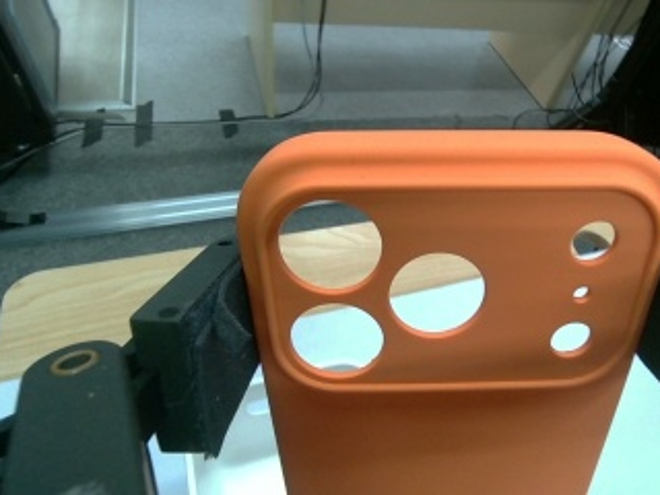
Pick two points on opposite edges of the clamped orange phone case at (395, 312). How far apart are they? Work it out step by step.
Actual span ~ 6.5 cm
Edge pixels: (254, 312), (644, 312)
Span in pixels = 644 - 254 = 390 px
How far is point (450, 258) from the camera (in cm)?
45.4
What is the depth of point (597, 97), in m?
1.48
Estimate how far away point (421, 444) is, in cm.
8.8
